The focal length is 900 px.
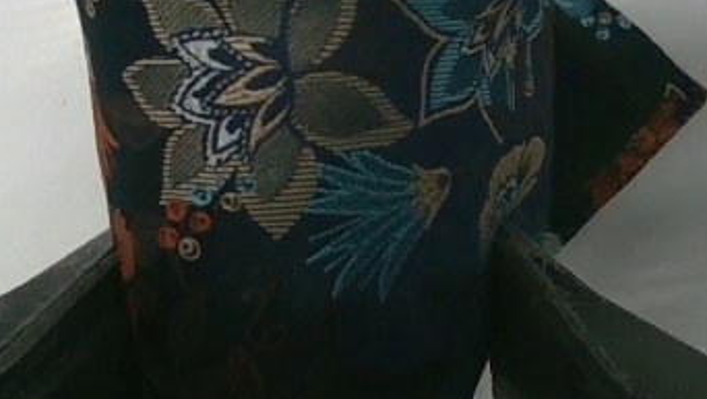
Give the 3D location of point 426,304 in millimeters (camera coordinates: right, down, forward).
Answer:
(9, 13, 111)

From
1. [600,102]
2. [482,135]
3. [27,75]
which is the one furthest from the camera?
[27,75]

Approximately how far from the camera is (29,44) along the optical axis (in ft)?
0.684

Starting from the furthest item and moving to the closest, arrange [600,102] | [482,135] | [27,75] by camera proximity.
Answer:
1. [27,75]
2. [600,102]
3. [482,135]

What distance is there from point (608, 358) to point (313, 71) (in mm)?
43

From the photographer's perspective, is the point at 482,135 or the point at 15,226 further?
the point at 15,226

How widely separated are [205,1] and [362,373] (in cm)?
4.8

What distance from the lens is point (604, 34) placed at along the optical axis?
18.1cm

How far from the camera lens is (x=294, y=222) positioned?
0.105 meters

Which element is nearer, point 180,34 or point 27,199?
point 180,34

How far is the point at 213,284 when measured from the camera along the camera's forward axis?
0.107m

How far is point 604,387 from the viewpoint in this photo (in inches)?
3.18

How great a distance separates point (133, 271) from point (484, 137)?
1.81 inches

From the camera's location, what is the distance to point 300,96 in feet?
0.330

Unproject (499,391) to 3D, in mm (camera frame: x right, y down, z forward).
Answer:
(21, 28, 133)

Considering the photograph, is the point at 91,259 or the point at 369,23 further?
the point at 91,259

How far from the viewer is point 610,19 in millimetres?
181

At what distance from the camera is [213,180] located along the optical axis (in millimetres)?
104

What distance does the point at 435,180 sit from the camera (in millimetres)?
107

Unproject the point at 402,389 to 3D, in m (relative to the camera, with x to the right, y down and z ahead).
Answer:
(0.006, 0.023, 0.112)
